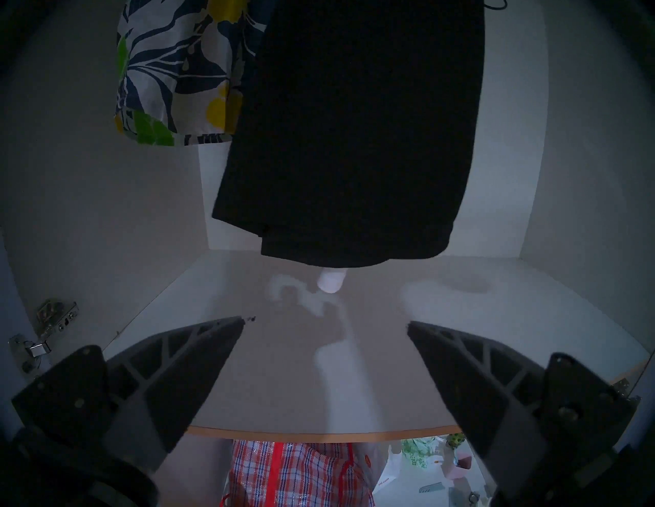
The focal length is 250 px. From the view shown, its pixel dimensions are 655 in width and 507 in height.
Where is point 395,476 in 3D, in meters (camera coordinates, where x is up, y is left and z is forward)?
(-0.751, -0.234, 0.721)

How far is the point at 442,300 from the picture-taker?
0.51 metres

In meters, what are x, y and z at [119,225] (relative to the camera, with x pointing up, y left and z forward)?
(0.052, 0.364, 0.390)

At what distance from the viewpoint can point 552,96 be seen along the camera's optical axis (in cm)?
56.4

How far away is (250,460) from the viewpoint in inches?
25.94

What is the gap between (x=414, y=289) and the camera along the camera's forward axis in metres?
0.56

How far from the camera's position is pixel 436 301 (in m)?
0.51

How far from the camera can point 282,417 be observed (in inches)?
10.83

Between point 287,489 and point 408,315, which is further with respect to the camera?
point 287,489

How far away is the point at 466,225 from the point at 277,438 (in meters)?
0.74

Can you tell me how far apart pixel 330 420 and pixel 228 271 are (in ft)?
1.52

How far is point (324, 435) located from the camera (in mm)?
259

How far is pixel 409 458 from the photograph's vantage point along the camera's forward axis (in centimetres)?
91.1

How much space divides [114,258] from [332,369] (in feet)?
1.34

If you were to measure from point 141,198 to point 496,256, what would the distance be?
3.232ft

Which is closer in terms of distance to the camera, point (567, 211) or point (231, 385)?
point (231, 385)

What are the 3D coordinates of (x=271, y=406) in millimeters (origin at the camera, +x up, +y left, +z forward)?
(-185, 67, 288)

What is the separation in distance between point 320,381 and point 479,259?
0.67 meters

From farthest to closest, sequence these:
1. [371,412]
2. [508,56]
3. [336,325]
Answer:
1. [508,56]
2. [336,325]
3. [371,412]

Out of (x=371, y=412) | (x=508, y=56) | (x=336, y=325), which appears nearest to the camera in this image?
(x=371, y=412)

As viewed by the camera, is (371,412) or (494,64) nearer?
(371,412)

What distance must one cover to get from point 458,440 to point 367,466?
0.46 metres

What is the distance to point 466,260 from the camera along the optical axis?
2.418 ft
